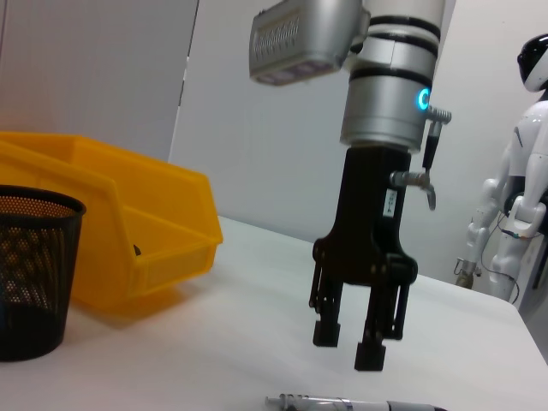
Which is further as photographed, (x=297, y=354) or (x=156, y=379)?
(x=297, y=354)

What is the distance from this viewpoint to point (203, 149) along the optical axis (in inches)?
34.86

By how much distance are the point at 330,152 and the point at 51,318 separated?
55.9cm

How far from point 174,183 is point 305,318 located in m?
0.20

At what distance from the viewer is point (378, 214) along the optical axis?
1.144ft

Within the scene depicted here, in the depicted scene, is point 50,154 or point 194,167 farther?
point 194,167

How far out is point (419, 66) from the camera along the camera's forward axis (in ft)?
1.12

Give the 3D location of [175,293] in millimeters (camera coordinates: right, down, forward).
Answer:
(-95, 88, 534)

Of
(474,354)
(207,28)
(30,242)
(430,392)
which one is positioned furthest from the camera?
(207,28)

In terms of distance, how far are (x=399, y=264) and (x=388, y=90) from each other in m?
0.12

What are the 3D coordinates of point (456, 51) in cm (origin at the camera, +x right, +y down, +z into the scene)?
(82.5, -68.3, 230.1)

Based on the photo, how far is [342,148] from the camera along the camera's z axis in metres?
0.84

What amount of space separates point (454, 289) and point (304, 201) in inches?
10.51

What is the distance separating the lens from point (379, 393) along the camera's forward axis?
0.42 meters

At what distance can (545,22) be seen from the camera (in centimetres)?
218.6

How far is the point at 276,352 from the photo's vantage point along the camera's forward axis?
45.6cm

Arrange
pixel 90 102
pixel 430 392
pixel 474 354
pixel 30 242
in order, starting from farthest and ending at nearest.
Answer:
pixel 90 102 > pixel 474 354 > pixel 430 392 > pixel 30 242

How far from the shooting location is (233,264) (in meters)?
0.66

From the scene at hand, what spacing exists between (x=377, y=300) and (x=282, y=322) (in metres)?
0.19

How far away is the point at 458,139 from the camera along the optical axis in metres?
2.35

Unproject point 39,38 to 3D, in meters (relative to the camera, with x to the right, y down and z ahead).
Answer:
(-0.237, -0.176, 0.546)

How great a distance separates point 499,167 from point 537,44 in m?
0.48

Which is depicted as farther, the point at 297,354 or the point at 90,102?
the point at 90,102
